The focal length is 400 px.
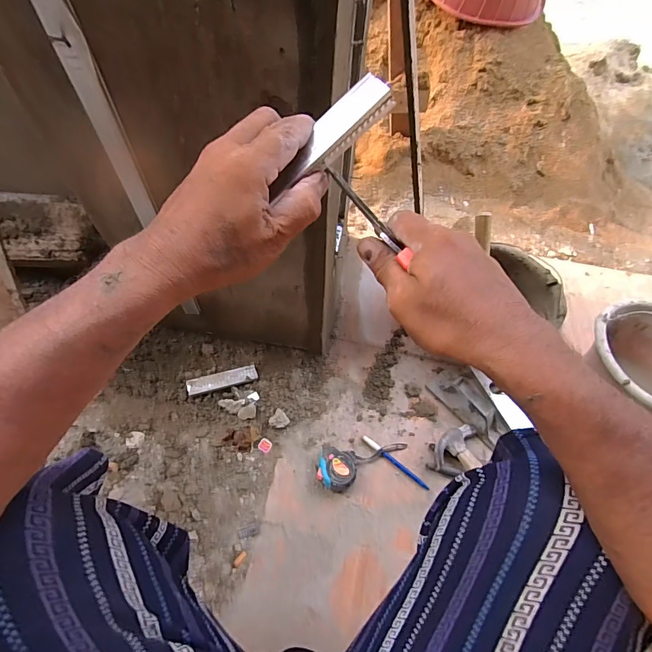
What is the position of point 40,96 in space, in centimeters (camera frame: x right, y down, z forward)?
(-31.9, -25.6, 44.2)

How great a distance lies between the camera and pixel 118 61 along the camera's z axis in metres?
0.394

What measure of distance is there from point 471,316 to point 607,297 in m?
0.999

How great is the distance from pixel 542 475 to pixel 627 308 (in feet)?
2.217

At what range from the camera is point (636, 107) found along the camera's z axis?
1928 mm

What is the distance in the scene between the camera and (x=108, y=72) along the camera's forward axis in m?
0.403

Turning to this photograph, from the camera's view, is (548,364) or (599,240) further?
(599,240)

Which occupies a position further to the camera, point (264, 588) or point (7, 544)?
point (264, 588)

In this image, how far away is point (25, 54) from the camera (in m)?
0.404

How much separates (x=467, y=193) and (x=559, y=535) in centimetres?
113.1

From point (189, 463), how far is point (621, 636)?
0.614 metres

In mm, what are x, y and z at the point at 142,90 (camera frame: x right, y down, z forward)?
(-193, -247, 416)

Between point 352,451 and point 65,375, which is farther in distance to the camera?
point 352,451

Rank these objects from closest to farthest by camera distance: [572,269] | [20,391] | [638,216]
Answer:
[20,391] → [572,269] → [638,216]

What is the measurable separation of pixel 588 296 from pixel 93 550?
1.129 m

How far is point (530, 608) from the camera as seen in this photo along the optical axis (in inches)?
11.36

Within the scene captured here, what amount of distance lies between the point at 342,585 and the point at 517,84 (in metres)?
1.426

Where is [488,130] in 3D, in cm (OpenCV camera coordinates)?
(50.1, -60.1, 122.2)

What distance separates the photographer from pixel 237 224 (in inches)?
9.91

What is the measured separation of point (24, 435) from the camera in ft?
0.752

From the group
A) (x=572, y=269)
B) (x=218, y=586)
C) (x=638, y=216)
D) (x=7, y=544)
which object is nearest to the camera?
(x=7, y=544)

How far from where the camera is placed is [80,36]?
37.4 cm

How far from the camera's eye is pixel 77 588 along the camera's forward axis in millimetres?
278
